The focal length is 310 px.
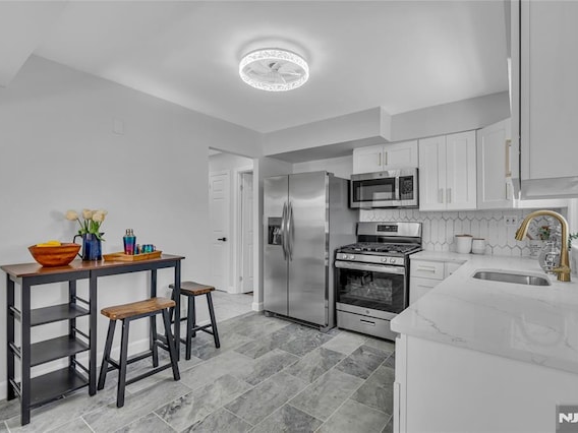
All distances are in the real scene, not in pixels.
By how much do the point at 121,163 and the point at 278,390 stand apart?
232 centimetres

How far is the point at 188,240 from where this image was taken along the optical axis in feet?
11.1

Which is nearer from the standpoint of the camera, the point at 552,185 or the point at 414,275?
the point at 552,185

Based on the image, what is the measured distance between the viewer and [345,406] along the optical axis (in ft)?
6.89

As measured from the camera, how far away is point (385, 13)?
184 cm

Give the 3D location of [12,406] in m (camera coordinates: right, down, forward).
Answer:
(-1.83, 1.26, 2.12)

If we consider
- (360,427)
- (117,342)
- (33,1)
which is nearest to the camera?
(33,1)

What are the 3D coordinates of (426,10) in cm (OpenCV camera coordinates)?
(80, -119, 180)

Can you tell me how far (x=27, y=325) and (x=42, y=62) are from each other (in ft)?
6.19

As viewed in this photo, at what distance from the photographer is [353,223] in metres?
4.03

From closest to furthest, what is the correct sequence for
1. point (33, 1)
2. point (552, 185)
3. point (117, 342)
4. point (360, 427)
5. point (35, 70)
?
point (552, 185), point (33, 1), point (360, 427), point (35, 70), point (117, 342)

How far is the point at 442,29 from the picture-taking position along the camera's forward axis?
77.5 inches

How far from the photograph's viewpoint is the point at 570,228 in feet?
8.59

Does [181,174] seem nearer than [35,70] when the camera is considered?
No

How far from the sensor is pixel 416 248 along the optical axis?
3.51m

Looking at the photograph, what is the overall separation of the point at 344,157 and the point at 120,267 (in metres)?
3.10

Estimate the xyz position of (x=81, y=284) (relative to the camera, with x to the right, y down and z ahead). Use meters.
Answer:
(-1.67, 0.55, 2.58)

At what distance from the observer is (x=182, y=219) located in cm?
333

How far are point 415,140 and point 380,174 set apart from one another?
51cm

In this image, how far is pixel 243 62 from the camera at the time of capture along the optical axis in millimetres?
2226

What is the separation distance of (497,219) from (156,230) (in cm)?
345

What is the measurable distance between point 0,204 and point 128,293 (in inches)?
45.5

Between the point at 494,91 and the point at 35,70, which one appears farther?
the point at 494,91
